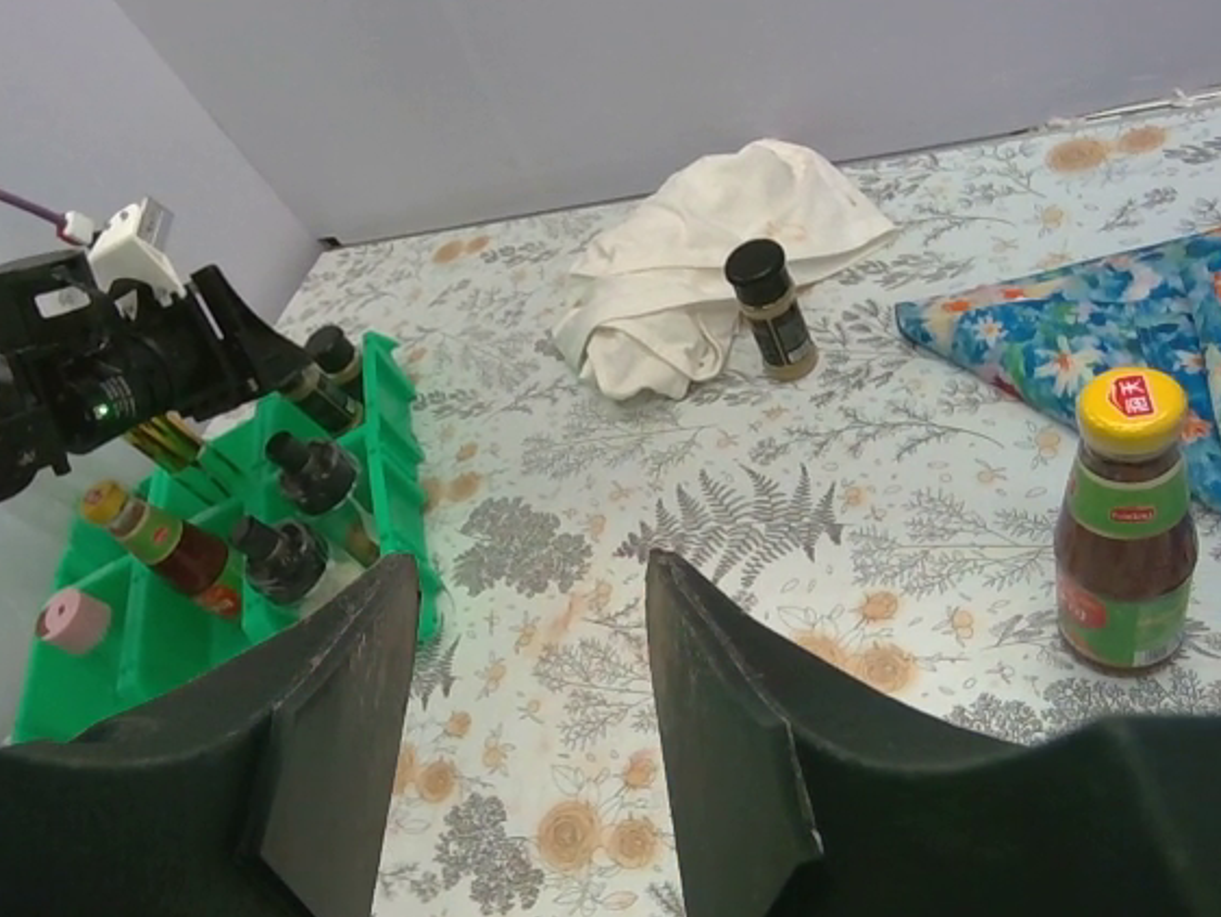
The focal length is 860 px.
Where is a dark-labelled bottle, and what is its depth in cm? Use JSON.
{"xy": [185, 557], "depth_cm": 63.9}
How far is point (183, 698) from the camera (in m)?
0.084
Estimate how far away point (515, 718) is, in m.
0.567
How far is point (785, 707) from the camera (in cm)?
8.0
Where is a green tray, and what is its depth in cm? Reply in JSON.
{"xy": [161, 644], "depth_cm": 68.8}
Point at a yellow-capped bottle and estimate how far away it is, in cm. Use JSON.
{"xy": [1124, 539], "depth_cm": 33.8}
